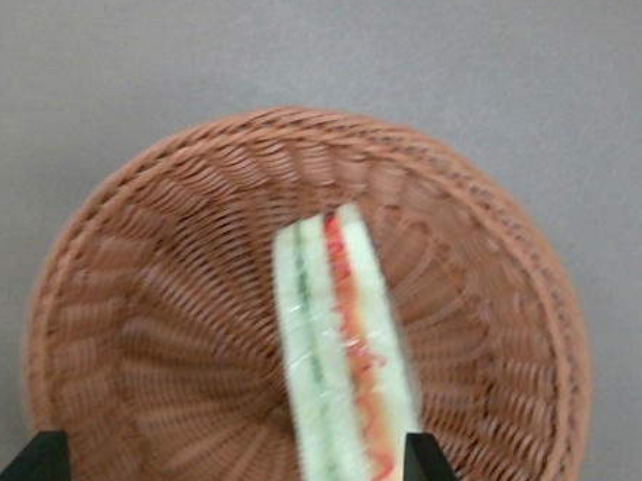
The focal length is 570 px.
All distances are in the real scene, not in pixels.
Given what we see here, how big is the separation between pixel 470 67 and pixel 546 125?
0.052 metres

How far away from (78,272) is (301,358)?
0.432 ft

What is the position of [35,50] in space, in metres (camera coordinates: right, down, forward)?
(-0.167, -0.111, 0.323)

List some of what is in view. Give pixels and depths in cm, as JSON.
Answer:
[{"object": "sandwich", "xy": [341, 369], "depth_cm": 24.3}, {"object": "round reddish-brown wicker basket", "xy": [177, 339], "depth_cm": 33.0}]

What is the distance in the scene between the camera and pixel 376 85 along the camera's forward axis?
320 mm

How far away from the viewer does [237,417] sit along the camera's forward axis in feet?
1.090

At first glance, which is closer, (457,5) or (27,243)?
(457,5)

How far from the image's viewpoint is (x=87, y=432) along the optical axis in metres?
0.317

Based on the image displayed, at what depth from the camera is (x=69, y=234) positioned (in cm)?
27.9

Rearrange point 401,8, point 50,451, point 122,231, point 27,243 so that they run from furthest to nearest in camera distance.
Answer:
point 27,243 > point 401,8 > point 122,231 > point 50,451

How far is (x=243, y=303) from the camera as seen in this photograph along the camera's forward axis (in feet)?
1.066

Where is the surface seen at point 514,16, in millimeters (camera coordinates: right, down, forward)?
(103, -119, 313)

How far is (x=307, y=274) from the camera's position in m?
0.275

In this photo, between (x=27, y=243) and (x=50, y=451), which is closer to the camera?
(x=50, y=451)

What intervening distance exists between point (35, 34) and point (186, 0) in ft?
0.301

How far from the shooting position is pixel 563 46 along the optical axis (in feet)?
1.031

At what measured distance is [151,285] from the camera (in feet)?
1.068

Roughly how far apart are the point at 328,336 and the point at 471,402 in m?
0.122
